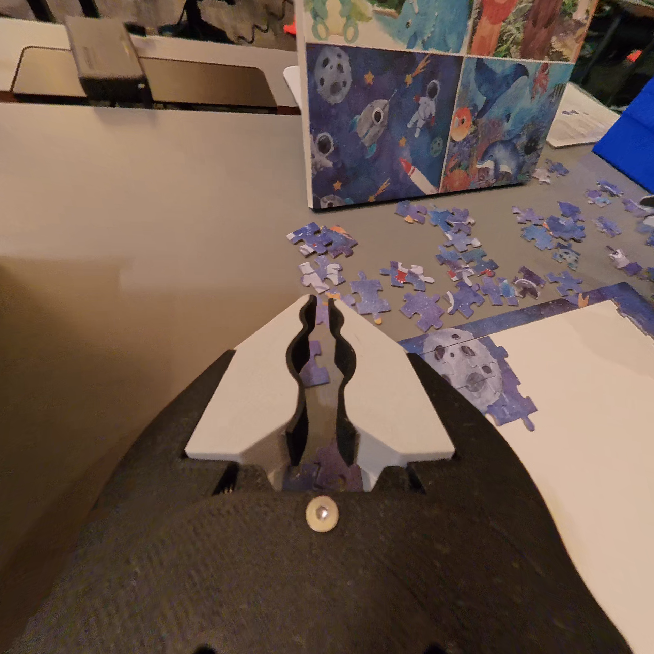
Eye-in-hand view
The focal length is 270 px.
| farther from viewpoint the white puzzle board at (584,389) vs the illustrated puzzle box at (424,124) | the illustrated puzzle box |
| depth at the spot at (135,256) | 7.9 in |
| farther target (the spot at (241,121), the grey counter at (177,194)) | the spot at (241,121) |
| the spot at (557,259) vs the spot at (652,234) farther | the spot at (652,234) |
